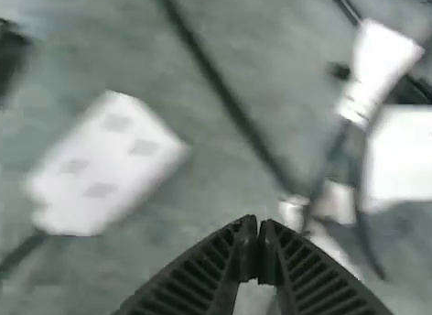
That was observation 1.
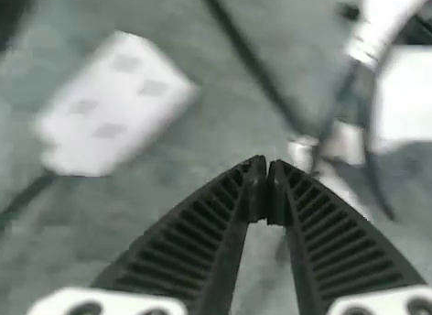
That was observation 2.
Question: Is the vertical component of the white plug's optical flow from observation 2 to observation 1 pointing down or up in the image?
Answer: Down.

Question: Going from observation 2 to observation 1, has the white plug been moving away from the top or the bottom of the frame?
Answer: The top.

